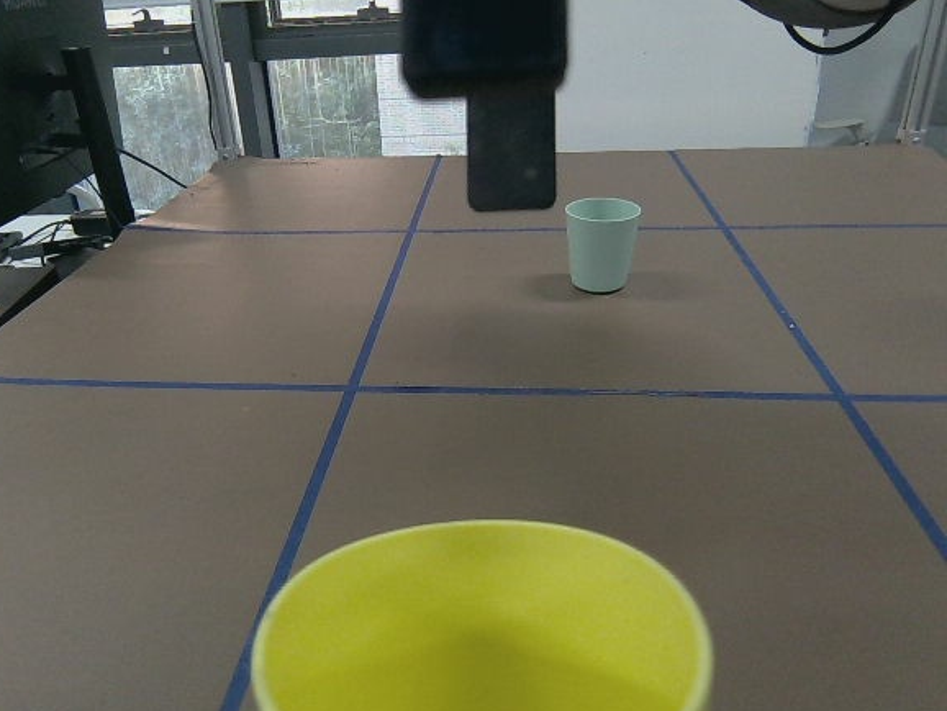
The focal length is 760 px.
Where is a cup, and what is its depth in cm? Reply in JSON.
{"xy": [603, 223], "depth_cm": 76.5}
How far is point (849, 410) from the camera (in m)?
0.595
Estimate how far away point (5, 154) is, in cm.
99.9
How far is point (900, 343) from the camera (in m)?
0.684
